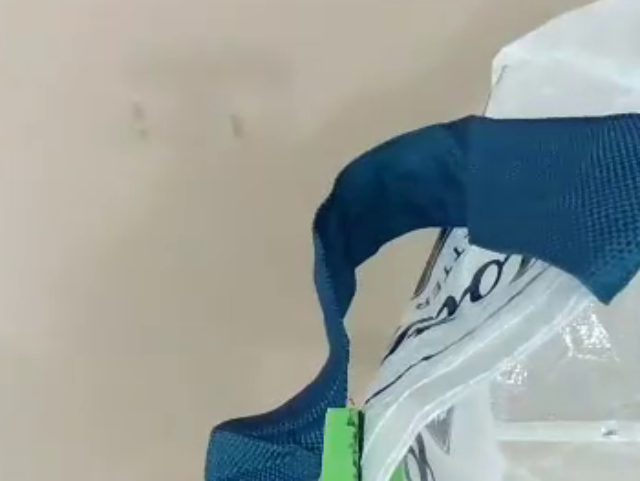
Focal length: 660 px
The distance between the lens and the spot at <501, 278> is 12 cm.
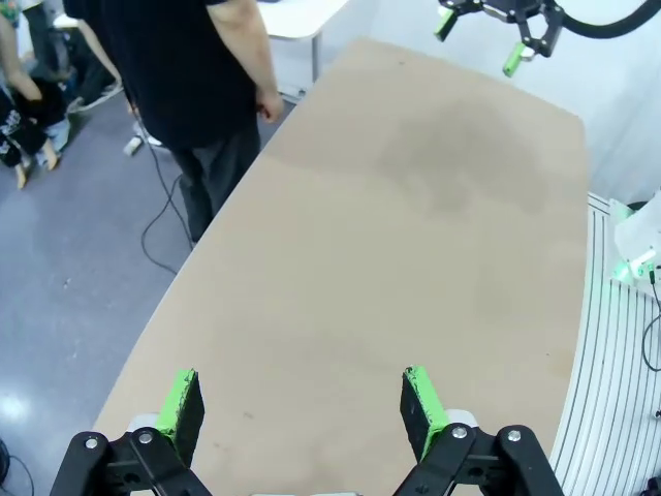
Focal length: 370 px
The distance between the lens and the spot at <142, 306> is 130 cm.
